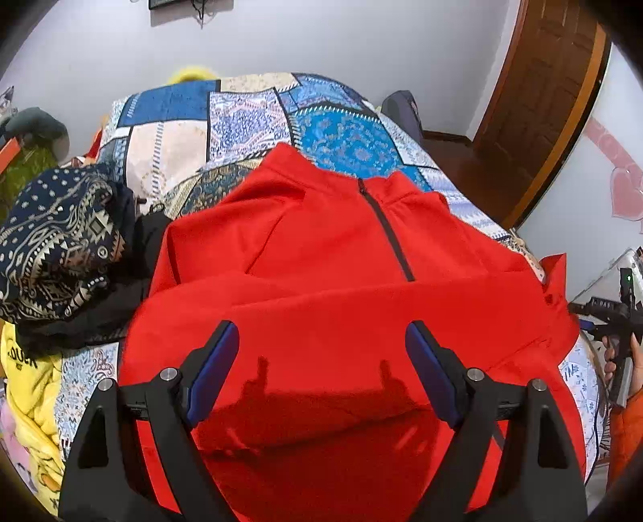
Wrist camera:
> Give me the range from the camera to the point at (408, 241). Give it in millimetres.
269
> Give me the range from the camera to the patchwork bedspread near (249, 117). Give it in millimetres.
452
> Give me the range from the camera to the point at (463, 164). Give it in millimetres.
1516
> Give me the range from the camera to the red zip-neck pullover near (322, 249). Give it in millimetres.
242
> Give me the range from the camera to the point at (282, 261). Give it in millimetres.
230
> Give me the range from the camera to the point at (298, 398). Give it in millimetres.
147
